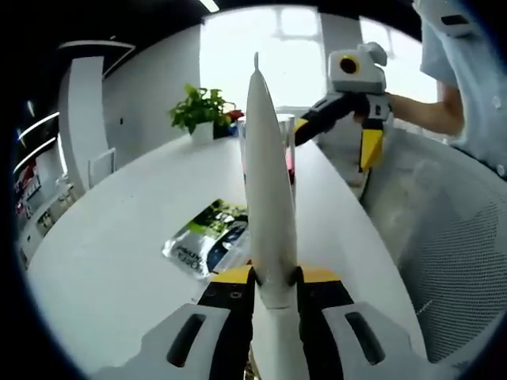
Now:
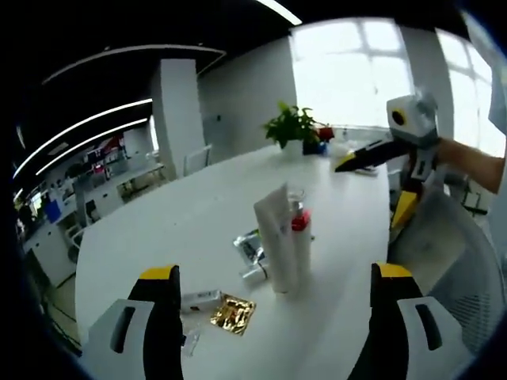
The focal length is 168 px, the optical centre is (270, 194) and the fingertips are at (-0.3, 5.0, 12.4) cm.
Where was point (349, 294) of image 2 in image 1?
[351, 251]
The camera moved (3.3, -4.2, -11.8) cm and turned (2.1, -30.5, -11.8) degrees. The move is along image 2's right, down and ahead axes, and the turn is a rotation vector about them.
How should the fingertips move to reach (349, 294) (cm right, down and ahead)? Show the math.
In image 1: (351, 251)
Lens distortion: large, but it has little effect on this depth
Without the rotation = (351, 251) rotated by (-2.1, 30.5, 11.8) degrees = (496, 331)
Parallax in x = 496 - 349 = 147 px
Pixels from centre = 496 - 270 = 226 px
Depth = (focal length * move right - pixels from centre * move ahead) / parallax = (168 * 3.3 - 226 * (-11.8)) / 147 = (554.4 - (-2666.8)) / 147 = 3221.2 / 147 = 21.9 cm
Right of the camera ~ 13.2 cm
Down from the camera ~ 16.6 cm
Offset = (right, down, depth) - fingertips = (13.2, 16.6, 21.9) - (-0.3, 5.0, 12.4) = (13.5, 11.6, 9.5) cm
Would closing now pinch that exact spot? no
